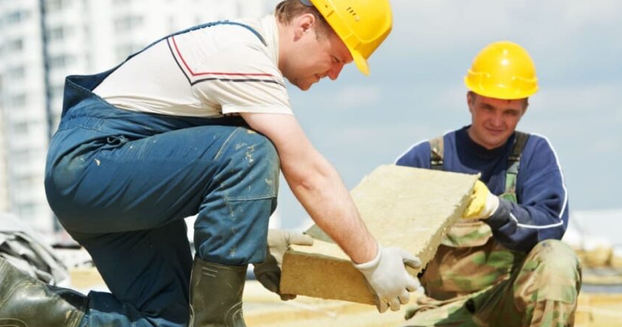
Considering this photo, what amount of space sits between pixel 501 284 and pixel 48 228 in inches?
2121

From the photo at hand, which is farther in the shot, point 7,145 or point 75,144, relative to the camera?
point 7,145

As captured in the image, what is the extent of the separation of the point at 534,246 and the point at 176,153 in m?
1.98

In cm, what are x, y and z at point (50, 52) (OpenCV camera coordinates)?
(-1528, -651, 5387)

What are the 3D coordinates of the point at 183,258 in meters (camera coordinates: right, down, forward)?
(-0.48, 0.36, 3.49)

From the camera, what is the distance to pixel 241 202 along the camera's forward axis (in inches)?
117

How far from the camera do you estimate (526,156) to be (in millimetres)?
4624

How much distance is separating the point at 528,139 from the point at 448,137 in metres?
0.42

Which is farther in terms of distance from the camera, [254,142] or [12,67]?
[12,67]

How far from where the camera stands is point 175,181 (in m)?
3.02

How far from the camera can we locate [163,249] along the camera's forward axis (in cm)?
342

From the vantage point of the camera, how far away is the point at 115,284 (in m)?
3.41

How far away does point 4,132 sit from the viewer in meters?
60.4

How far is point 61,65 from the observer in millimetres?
53266

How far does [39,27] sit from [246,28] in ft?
177

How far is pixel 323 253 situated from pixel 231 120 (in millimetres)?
596

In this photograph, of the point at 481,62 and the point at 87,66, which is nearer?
the point at 481,62

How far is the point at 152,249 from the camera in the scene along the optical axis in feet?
11.1

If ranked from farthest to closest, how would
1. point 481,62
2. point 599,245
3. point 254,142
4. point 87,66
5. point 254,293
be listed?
point 87,66 → point 599,245 → point 254,293 → point 481,62 → point 254,142

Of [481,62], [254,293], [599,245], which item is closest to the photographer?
[481,62]

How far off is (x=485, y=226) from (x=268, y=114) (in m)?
1.91

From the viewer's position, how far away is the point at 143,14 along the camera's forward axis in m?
49.8

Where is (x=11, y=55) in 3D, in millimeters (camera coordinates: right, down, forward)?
(-17905, -6460, 54872)
